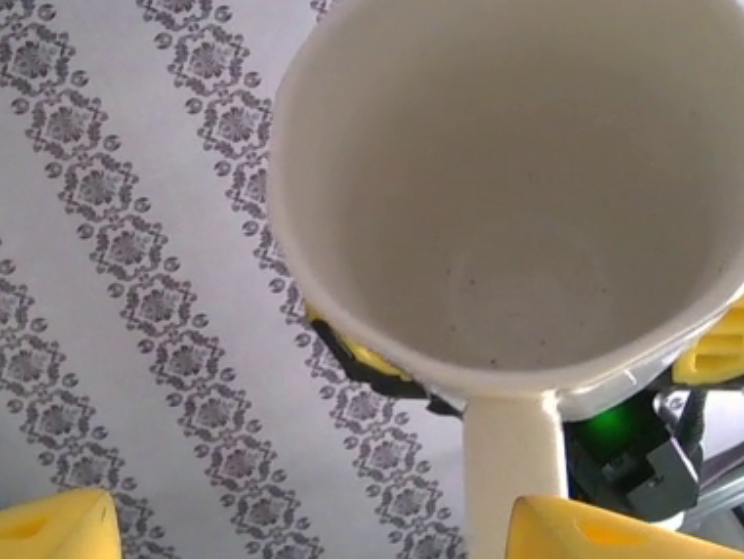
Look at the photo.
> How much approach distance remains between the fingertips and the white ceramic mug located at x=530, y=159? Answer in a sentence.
Along where the gripper points, the separation between its tips and the white ceramic mug located at x=530, y=159 is 9 centimeters.
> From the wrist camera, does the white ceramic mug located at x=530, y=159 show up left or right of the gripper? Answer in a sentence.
To grasp the white ceramic mug located at x=530, y=159, the jaws have to slide right.
